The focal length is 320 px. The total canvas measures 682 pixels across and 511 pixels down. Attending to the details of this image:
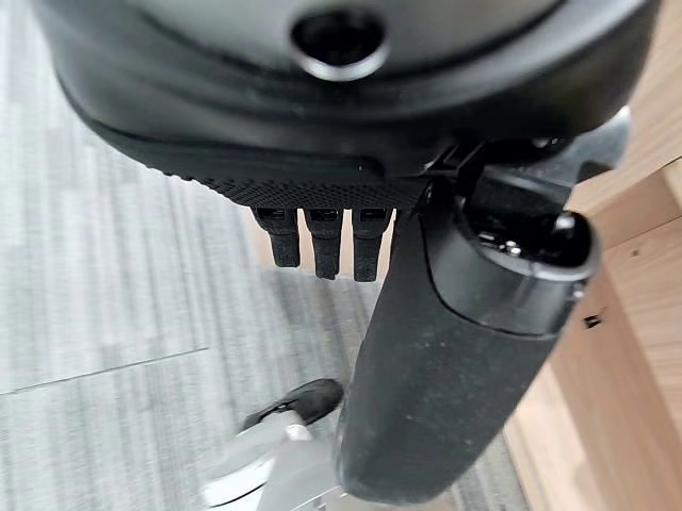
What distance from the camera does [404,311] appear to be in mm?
61

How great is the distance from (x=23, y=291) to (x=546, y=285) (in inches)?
31.86

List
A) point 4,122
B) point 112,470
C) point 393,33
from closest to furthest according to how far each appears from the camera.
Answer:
1. point 393,33
2. point 112,470
3. point 4,122

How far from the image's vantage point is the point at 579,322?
23.88 inches

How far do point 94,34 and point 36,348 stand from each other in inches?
29.18

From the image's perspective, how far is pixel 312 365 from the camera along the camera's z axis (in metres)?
0.614

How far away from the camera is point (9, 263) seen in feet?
1.891

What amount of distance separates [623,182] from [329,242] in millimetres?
325

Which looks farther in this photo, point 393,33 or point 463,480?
point 463,480

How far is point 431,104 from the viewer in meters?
0.047

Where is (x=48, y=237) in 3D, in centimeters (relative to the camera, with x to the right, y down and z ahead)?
(-57.6, -5.4, 60.2)

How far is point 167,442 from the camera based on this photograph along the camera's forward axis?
1.793 feet

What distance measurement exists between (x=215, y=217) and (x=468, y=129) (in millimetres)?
695

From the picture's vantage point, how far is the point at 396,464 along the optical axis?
0.074 m

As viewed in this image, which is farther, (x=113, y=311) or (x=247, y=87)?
(x=113, y=311)

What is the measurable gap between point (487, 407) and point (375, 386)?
0.022 m

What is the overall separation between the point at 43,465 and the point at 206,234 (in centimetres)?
45.8

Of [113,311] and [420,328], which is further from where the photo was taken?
[113,311]

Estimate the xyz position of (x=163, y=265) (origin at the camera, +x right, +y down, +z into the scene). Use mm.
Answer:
(-371, -3, 624)

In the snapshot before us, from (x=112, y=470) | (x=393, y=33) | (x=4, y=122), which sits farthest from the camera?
(x=4, y=122)

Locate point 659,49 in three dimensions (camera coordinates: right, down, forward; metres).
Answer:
(0.188, -0.135, 0.197)

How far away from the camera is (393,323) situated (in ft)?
0.210

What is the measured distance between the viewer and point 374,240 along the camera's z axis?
5.91 inches
